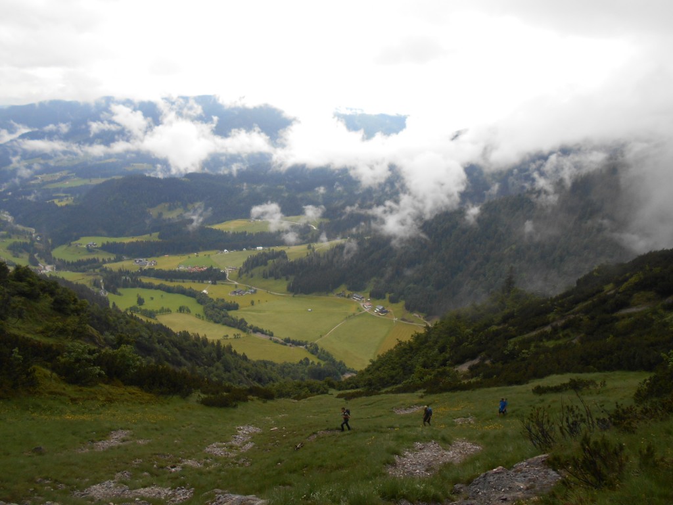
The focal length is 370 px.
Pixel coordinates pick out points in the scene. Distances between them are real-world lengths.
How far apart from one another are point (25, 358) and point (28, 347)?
3.21m

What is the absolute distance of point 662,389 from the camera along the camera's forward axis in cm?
1869

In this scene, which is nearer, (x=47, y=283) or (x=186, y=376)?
(x=186, y=376)

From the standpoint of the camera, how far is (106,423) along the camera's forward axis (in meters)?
28.1

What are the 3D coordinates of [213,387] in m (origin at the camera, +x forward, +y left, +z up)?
(47.56, 15.74, -17.34)

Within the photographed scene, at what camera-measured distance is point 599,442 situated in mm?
12016

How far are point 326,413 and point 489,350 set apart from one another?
101 feet

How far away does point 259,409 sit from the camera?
147ft

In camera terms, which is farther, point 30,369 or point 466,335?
point 466,335

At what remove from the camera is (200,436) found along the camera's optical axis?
98.6 feet

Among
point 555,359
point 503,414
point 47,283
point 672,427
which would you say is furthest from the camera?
point 47,283

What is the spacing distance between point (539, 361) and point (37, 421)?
1863 inches

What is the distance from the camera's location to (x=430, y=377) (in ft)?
189

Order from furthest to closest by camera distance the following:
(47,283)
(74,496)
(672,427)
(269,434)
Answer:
(47,283)
(269,434)
(74,496)
(672,427)

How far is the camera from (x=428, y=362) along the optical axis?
68125 mm

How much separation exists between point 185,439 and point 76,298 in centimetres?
5046

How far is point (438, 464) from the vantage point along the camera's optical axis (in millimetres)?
18078

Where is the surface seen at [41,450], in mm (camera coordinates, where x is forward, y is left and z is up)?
(21781, 17331, -11612)

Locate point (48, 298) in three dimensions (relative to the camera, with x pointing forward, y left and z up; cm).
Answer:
(5769, 4488, -722)

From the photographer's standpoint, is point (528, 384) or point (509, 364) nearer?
point (528, 384)

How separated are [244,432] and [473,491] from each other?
1006 inches

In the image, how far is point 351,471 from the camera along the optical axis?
1673 cm

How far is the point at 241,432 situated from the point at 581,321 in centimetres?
4835
